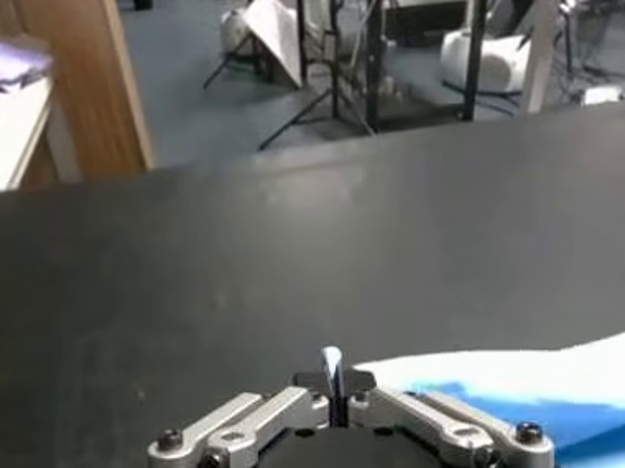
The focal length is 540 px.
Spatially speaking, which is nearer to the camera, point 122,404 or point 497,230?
point 122,404

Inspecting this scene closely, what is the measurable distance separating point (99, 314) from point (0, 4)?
1.07 m

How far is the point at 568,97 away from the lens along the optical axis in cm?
278.7

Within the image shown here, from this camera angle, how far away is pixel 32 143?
742 mm

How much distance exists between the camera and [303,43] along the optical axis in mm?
3188

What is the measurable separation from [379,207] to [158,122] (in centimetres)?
251.0

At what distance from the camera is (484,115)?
264.4cm

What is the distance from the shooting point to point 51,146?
40.69 inches

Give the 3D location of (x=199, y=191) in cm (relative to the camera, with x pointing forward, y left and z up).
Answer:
(52.6, 10.9, 4.1)

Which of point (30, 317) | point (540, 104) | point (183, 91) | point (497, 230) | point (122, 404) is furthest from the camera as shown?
point (183, 91)

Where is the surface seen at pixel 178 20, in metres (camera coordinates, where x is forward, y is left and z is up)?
(4.727, 1.153, 1.833)

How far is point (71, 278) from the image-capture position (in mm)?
418

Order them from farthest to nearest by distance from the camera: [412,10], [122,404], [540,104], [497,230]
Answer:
1. [412,10]
2. [540,104]
3. [497,230]
4. [122,404]

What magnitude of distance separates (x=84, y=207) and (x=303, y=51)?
289.5 cm

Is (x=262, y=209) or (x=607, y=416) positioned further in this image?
(x=262, y=209)

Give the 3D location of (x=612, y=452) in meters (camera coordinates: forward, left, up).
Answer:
(0.268, -0.152, -0.110)

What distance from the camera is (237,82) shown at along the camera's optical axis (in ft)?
10.61

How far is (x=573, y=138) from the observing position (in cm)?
58.2

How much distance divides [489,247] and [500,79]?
8.507 ft

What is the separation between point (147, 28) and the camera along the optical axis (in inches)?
176.98

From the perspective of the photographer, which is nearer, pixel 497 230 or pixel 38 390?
pixel 38 390

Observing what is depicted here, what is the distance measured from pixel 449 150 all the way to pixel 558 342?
0.936ft

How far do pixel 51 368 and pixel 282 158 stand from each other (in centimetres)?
31.8
